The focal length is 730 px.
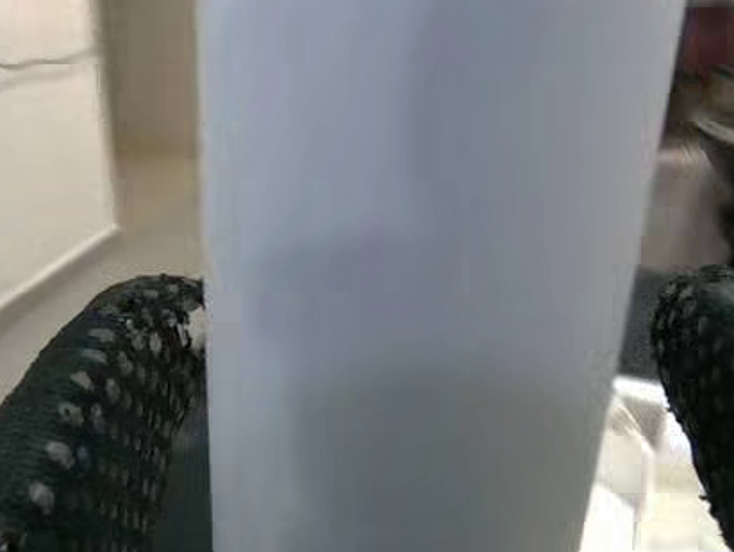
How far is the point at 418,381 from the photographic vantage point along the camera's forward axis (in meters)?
0.057

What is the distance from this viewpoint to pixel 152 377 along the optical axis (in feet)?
0.262

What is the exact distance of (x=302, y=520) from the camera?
6.3 cm

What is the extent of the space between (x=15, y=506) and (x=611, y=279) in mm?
50

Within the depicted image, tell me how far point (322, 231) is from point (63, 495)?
31 mm

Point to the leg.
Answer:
[445,265]

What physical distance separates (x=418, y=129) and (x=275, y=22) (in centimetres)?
1.3

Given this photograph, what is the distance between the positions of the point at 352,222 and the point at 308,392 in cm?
1.6

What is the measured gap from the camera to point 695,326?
0.089 metres

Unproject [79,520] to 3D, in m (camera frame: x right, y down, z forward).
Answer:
(-0.024, 0.020, 0.060)

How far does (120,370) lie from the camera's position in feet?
0.247

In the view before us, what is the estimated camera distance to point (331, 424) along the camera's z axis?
0.060 m

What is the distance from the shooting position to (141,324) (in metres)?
0.083

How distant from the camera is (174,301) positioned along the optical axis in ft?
0.296

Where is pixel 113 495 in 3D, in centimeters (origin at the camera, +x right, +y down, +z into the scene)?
(-2.2, 1.9, 6.5)
